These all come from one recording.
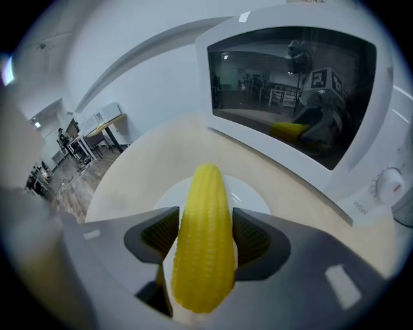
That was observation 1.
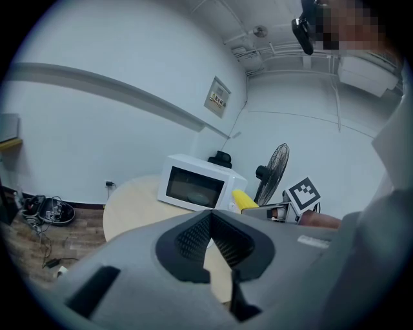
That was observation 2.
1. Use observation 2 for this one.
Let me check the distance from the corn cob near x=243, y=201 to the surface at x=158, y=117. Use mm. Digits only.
1264
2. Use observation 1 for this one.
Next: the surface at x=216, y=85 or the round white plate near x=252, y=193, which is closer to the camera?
round white plate near x=252, y=193
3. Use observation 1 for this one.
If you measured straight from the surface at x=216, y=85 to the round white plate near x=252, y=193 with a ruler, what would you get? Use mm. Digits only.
231
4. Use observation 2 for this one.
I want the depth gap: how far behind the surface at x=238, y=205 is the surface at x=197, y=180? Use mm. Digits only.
214
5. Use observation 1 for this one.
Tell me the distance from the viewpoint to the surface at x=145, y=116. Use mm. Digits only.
1267
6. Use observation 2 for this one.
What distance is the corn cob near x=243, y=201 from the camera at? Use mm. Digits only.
257
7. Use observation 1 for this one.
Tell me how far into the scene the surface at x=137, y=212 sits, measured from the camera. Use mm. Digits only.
128
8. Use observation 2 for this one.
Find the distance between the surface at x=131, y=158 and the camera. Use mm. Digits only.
986
